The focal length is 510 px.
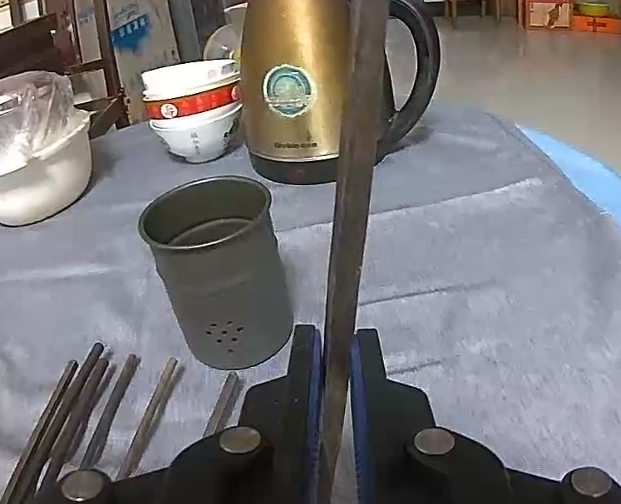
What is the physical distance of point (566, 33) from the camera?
130.66 inches

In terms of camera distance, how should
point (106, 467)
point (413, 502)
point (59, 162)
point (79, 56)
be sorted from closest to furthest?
point (413, 502)
point (106, 467)
point (59, 162)
point (79, 56)

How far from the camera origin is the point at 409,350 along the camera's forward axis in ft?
1.036

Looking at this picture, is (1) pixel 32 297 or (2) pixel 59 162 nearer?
(1) pixel 32 297

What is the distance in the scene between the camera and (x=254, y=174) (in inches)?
21.70

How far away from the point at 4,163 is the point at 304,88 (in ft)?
1.070

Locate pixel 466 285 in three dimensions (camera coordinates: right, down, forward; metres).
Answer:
(0.112, 0.025, 0.357)

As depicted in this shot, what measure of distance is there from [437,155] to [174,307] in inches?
13.40

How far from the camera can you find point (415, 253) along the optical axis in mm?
396

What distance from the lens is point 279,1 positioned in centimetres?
43.8

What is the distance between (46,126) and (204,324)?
347 mm

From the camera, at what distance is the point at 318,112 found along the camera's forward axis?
0.472 metres

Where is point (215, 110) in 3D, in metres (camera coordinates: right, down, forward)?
(-0.106, -0.155, 0.544)

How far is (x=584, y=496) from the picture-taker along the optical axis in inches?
2.34

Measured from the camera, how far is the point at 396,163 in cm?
52.5

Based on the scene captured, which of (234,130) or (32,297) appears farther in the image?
(234,130)

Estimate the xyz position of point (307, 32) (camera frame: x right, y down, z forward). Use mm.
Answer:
(-4, -203, 443)

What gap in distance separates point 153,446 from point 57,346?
0.136 metres

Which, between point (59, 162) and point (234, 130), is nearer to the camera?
point (59, 162)

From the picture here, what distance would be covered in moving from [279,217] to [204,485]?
0.409 meters

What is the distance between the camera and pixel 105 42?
1.458 meters

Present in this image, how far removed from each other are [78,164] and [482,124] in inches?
19.12

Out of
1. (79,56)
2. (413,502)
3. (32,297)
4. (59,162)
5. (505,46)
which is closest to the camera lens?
(413,502)
